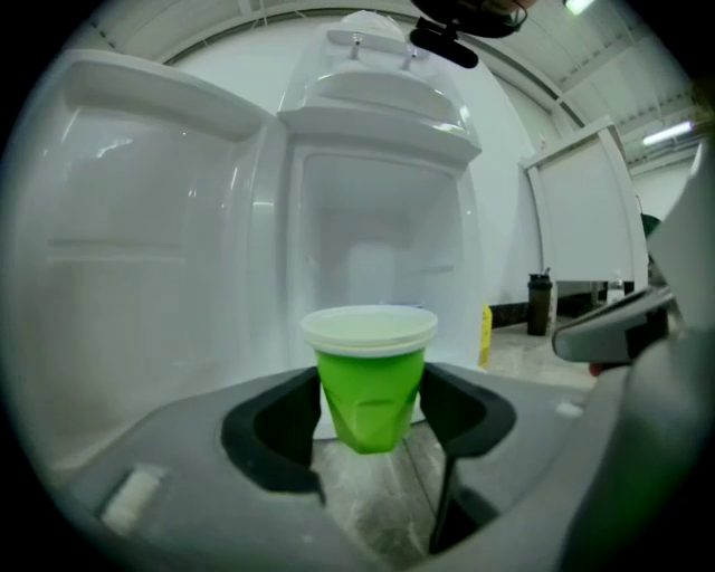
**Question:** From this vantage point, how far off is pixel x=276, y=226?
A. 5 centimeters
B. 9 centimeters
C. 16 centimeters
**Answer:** C

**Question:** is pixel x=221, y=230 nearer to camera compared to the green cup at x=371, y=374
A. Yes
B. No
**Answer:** B

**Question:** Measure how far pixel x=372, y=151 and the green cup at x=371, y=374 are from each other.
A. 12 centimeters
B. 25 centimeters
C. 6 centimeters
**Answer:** B

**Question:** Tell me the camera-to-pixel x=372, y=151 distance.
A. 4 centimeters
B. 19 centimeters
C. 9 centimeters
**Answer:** B

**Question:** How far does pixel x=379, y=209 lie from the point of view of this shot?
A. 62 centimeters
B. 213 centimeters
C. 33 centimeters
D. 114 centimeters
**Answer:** C

